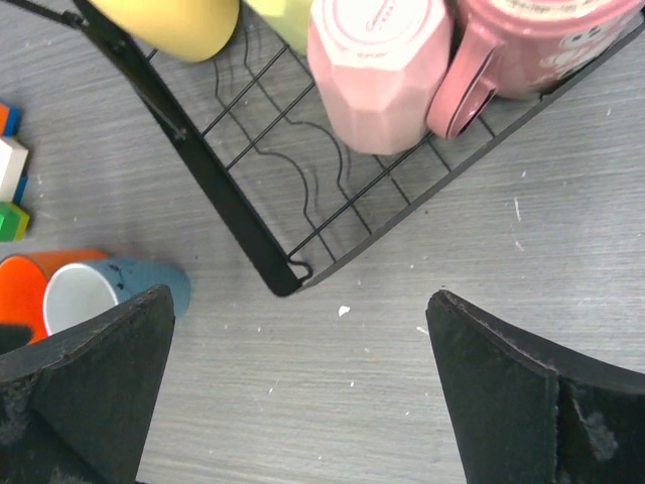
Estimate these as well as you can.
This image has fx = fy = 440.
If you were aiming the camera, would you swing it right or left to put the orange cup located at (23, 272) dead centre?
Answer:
left
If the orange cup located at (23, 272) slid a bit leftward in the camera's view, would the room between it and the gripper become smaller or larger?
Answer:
larger
